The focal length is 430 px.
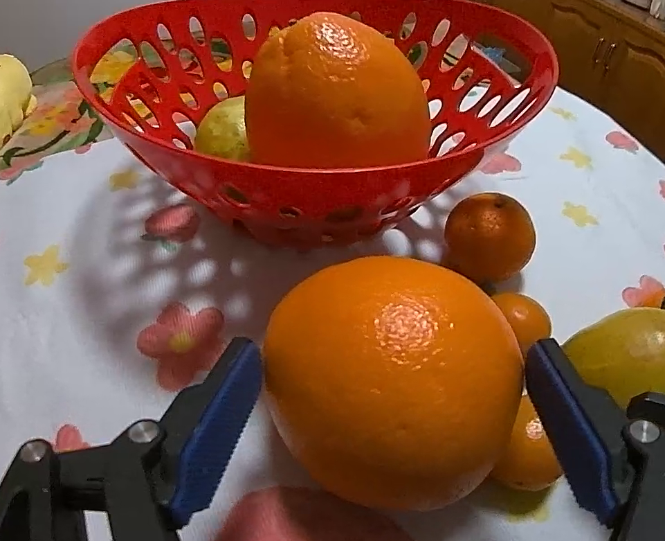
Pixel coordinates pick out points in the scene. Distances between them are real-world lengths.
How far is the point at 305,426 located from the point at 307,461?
0.015 m

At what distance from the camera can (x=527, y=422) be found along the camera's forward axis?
0.421 ft

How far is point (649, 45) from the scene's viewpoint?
936 mm

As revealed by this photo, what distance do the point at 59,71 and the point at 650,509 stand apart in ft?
4.485

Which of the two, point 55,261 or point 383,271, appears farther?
point 55,261

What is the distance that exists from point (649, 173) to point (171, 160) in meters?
0.364

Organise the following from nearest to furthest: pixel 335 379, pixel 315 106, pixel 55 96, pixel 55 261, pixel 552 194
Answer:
1. pixel 335 379
2. pixel 315 106
3. pixel 55 261
4. pixel 552 194
5. pixel 55 96

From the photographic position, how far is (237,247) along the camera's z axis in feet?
0.725

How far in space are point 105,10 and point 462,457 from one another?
2.120 metres

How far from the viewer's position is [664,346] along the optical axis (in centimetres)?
11.4

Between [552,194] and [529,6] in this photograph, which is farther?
[529,6]

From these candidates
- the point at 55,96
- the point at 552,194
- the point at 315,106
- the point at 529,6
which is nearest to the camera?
the point at 315,106

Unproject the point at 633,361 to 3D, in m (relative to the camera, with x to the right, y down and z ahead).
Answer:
(0.102, 0.035, 0.118)

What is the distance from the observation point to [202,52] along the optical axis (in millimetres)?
253

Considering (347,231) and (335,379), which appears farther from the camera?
(347,231)

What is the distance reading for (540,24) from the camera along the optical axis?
53.24 inches

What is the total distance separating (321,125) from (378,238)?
0.097 metres

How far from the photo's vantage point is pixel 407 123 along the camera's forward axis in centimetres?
15.1

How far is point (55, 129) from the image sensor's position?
765mm

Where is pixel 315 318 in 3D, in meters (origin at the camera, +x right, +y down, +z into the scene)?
(-0.005, 0.013, 0.113)

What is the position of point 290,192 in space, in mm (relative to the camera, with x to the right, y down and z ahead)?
(-14, -24, 133)

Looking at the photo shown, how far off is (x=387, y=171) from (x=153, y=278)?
0.140 meters

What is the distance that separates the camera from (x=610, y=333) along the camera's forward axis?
129 mm
